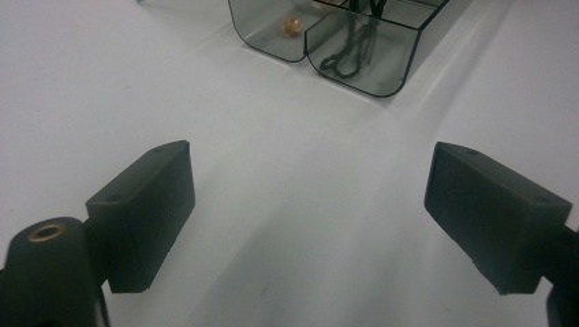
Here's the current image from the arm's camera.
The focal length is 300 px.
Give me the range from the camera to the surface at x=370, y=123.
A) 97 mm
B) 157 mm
B

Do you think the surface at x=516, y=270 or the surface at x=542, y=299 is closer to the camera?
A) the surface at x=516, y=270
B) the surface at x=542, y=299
A

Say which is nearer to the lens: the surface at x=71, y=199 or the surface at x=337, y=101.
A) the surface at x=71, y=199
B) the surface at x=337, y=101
A

